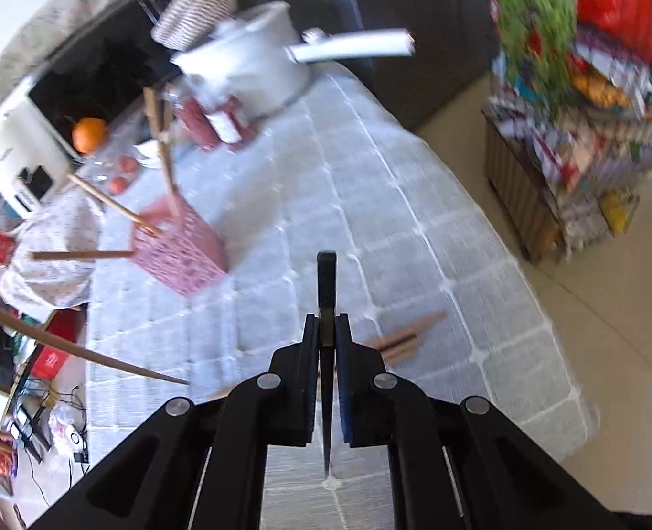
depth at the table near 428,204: 12 in
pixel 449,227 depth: 11 in
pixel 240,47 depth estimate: 14 in
